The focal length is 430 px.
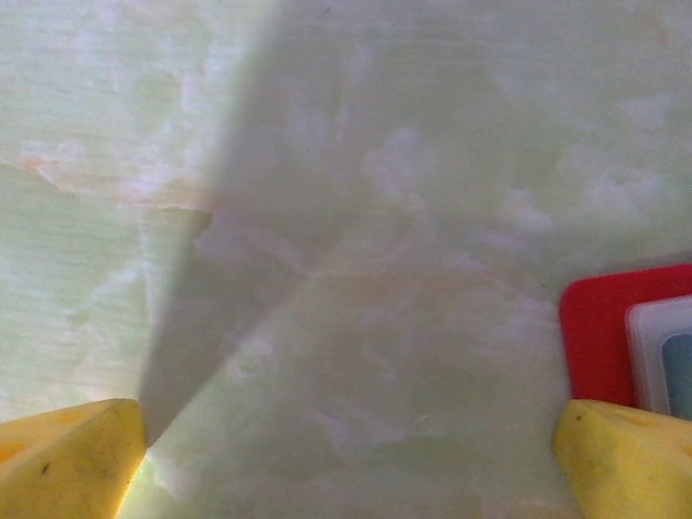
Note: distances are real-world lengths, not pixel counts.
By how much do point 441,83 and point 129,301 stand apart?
0.275 feet

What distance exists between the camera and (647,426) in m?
0.074

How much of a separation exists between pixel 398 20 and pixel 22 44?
0.275 feet

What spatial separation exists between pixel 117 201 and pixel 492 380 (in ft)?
0.301

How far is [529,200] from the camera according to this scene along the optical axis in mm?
92

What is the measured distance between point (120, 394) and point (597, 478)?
0.100 meters

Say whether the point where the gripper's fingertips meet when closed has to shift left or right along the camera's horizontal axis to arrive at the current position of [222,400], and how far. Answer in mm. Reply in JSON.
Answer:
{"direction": "left", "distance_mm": 29}

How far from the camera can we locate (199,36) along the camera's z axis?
3.67 inches

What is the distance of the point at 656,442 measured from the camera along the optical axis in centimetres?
6.8

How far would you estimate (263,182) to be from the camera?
93 millimetres

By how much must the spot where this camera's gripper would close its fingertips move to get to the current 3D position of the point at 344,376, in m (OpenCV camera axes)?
(-0.001, -0.004, -0.002)

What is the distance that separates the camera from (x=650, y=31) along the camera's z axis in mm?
91

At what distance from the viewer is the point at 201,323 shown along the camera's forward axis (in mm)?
94

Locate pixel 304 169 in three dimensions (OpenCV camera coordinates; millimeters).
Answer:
(-9, -20, 93)

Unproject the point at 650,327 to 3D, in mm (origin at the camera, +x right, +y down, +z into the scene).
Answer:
(65, 15, 90)

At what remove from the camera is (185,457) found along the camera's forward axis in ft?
0.310

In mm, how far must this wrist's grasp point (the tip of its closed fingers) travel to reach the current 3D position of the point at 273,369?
18

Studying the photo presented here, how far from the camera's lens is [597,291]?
0.299ft

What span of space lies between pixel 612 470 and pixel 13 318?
12.6 cm

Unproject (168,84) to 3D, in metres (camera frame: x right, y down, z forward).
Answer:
(-0.039, -0.039, 0.093)

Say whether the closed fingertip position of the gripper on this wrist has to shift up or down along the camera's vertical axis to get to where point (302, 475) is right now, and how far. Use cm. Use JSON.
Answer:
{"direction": "down", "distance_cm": 1.8}

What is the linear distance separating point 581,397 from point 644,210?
0.043 m
